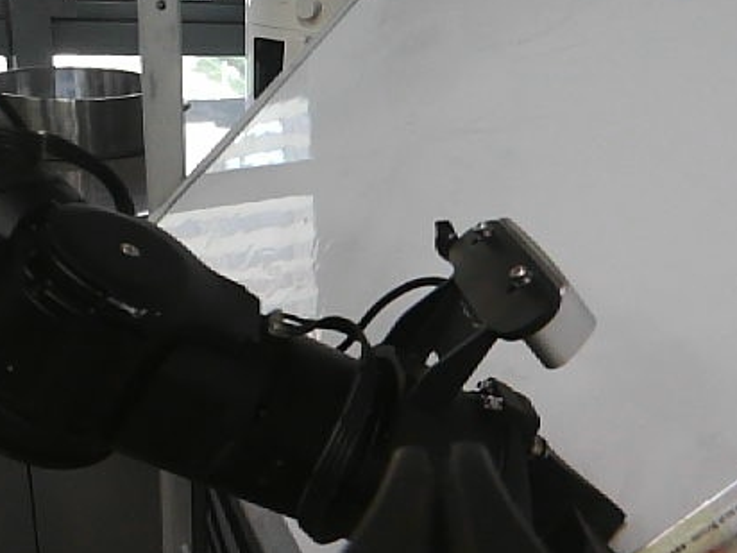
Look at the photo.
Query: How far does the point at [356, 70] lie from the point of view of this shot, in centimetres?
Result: approximately 79.3 centimetres
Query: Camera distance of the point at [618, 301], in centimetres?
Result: approximately 43.0 centimetres
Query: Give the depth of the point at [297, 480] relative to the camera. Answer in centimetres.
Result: approximately 27.8 centimetres
